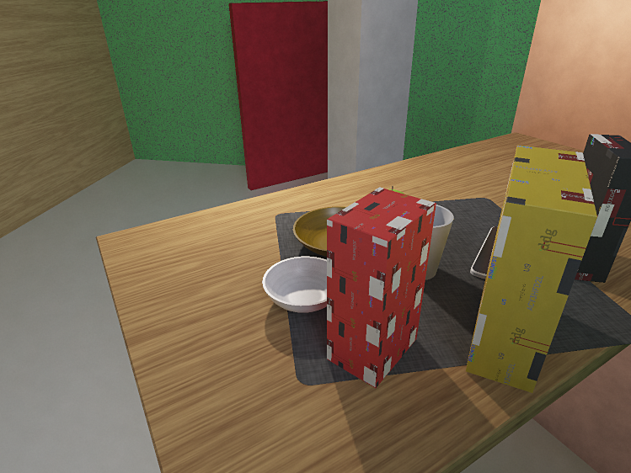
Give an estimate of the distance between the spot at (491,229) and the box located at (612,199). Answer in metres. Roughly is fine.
0.19 metres
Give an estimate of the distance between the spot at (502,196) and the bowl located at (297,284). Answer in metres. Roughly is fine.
0.47 metres
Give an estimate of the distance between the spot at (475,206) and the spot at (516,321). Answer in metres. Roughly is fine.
0.41 metres
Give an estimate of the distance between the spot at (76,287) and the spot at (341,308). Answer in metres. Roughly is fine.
2.05 metres
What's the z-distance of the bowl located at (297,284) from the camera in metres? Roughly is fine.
0.55 metres
